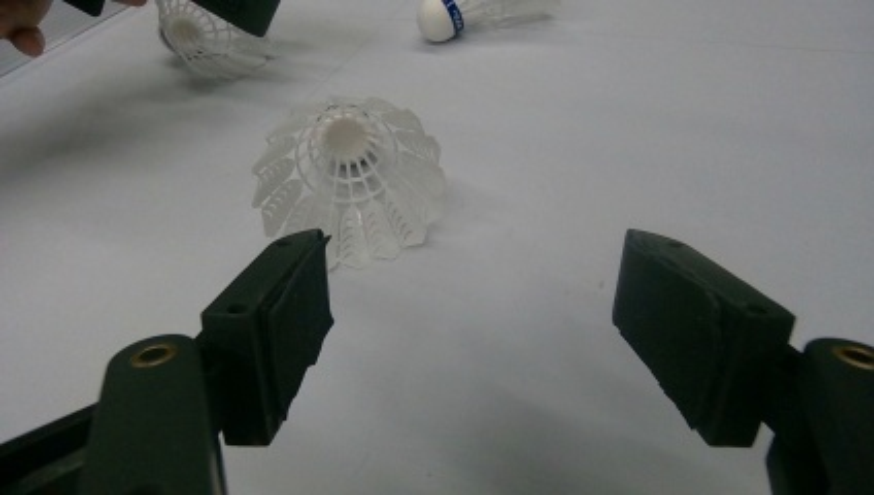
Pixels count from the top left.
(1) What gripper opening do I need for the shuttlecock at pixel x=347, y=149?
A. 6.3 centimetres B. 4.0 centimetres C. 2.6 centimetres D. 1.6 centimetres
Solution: A
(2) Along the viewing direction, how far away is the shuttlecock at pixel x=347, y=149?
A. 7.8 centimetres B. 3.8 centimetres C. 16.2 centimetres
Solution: C
